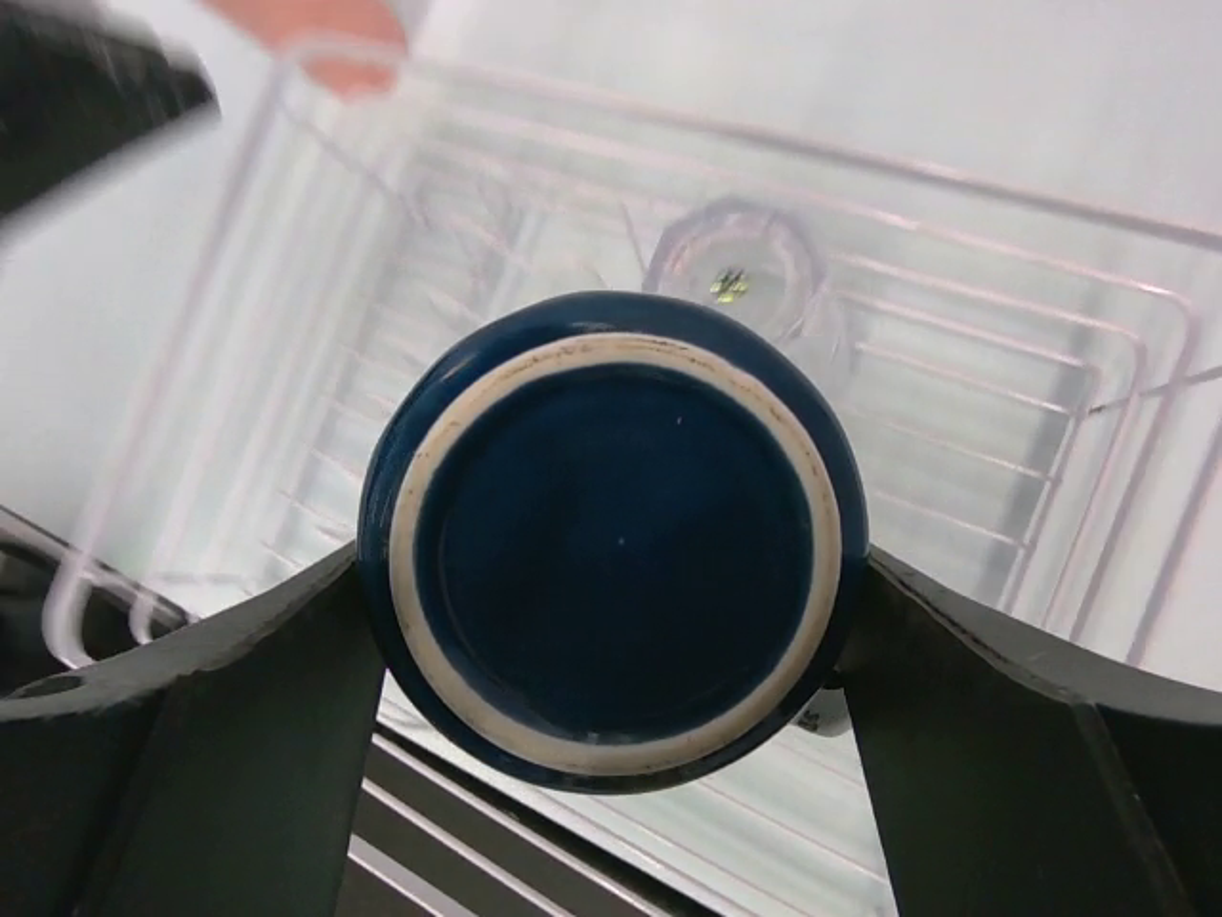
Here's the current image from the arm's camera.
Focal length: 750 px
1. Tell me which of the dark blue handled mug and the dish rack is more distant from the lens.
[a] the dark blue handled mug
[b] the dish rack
[b]
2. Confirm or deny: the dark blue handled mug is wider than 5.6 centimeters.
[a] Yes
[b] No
[a]
